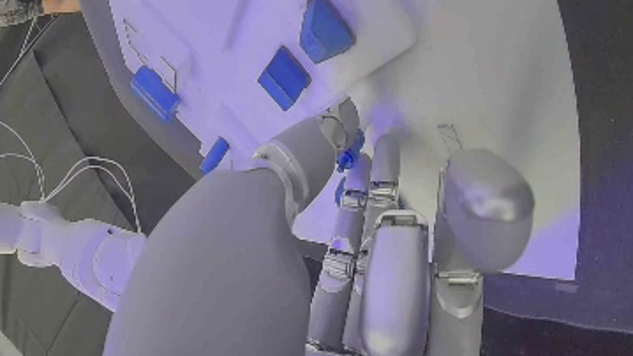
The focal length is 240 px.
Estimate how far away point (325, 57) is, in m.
0.091
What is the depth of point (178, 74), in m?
0.195
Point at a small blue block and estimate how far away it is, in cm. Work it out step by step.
Position in the image: (325, 34)
Edges: (305, 10), (337, 54)
Size in pixels = √((337 - 305)² + (54 - 10)²) = 54 px
Actual size ≈ 2.0 cm
Depth = focal length × actual size / size in pixels = 240 × 2.0 / 54 = 8.9 cm
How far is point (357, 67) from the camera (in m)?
0.102
